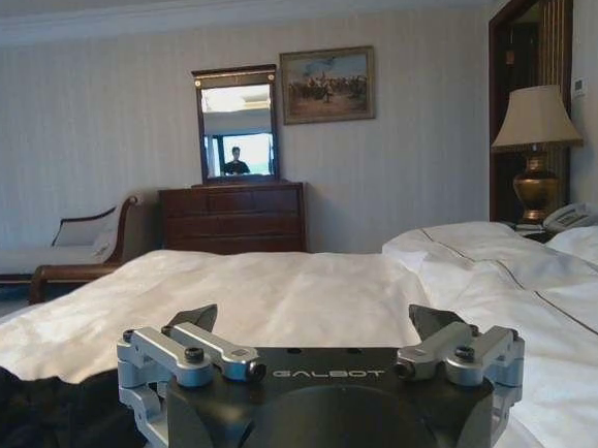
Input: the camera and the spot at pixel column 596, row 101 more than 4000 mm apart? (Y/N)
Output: N
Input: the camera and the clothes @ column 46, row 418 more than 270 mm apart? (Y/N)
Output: Y
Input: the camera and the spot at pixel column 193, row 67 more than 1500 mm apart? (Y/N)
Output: Y
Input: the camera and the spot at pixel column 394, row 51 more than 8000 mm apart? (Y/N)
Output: N
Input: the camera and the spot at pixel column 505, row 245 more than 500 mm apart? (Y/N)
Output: Y
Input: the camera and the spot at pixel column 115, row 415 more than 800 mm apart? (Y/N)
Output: N
